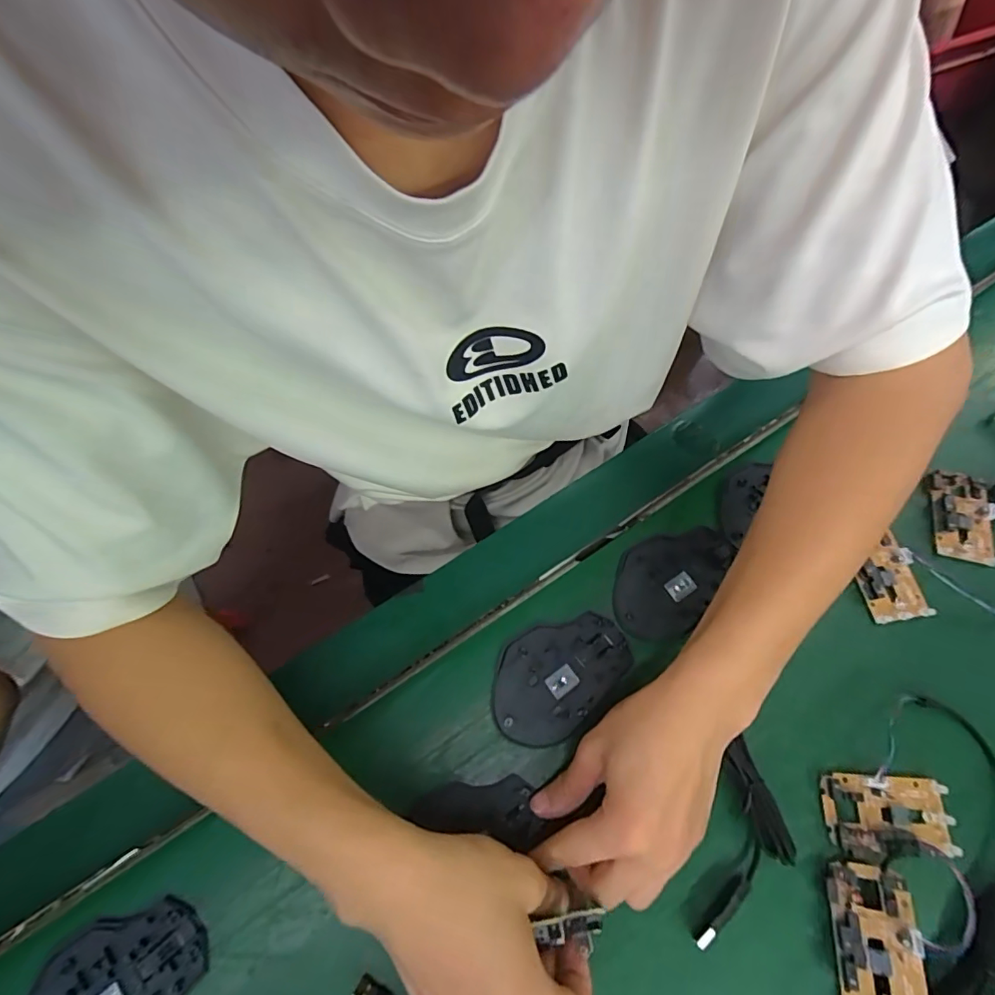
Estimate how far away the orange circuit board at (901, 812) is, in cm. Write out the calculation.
Edges: (823, 821), (953, 818)
Real span: about 8.5 cm
Apparent span = sqrt((953 - 823)^2 + (821 - 818)^2) = 130 px
Focal length: about 490 px
Depth = focal length * real span / apparent span = 490 * 8.5 / 130 = 32.0 cm
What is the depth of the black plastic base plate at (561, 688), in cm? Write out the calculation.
Edges: (495, 670), (630, 669)
Real span: about 10.0 cm
Apparent span = sqrt((630 - 495)^2 + (670 - 669)^2) = 135 px
Depth = focal length * real span / apparent span = 490 * 10.0 / 135 = 36.3 cm
